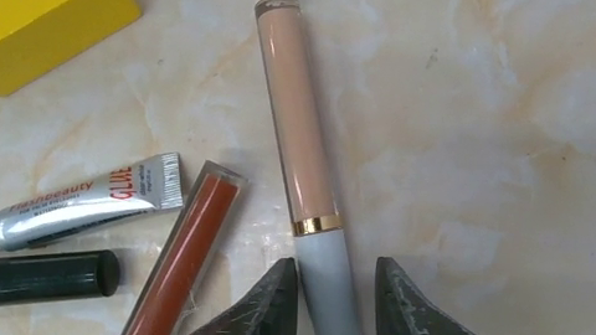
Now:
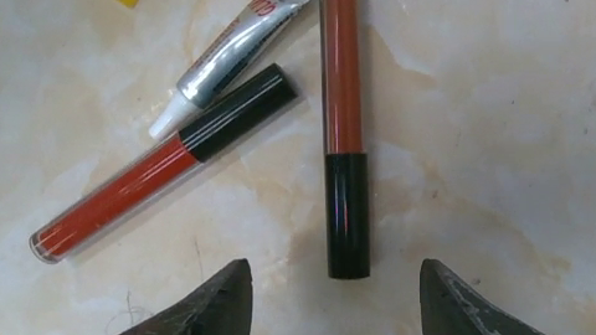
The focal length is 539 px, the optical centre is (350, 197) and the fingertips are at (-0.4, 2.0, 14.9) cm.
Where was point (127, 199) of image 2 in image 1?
out of view
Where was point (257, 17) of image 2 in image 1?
[108, 197]
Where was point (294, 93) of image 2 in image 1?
[108, 293]
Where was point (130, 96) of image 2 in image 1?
out of view
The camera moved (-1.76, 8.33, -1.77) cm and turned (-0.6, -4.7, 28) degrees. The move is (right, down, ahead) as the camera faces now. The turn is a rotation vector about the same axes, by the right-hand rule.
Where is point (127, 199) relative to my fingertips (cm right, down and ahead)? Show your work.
In image 1: out of view, so can't triangulate
Estimated depth ≈ 17.7 cm
Right of the camera = (x - centre x) * depth / focal length = (127 - 350) * 17.7 / 539 = -7.3 cm
Down from the camera = (y - centre y) * depth / focal length = (199 - 197) * 17.7 / 539 = 0.1 cm
From the fingertips = (right, down, depth) - fingertips = (-7.3, 0.1, 17.7) - (-0.4, 2.0, 14.9) = (-6.9, -1.9, 2.8) cm
Is that point where the fingertips would close? no
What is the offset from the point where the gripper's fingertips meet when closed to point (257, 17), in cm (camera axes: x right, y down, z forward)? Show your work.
In image 1: (108, 197)
Lens distortion: small
Without the rotation = (108, 197) rotated by (0.6, 4.7, -28) degrees = (184, 291)
Parallax in y = 291 - 17 = 274 px
Pixels from centre = 291 - 197 = 94 px
Depth = (focal length * move down - pixels from centre * move ahead) / parallax = (539 * 8.33 - 94 * (-1.77)) / 274 = (4489.87 - (-166.38)) / 274 = 4656.25 / 274 = 17.0 cm
Right of the camera = (x - centre x) * depth / focal length = (257 - 350) * 17.0 / 539 = -2.9 cm
Down from the camera = (y - centre y) * depth / focal length = (17 - 197) * 17.0 / 539 = -5.7 cm
From the fingertips = (right, down, depth) - fingertips = (-2.9, -5.7, 17.0) - (-0.4, 2.0, 14.9) = (-2.5, -7.7, 2.1) cm
Is that point where the fingertips would close? no
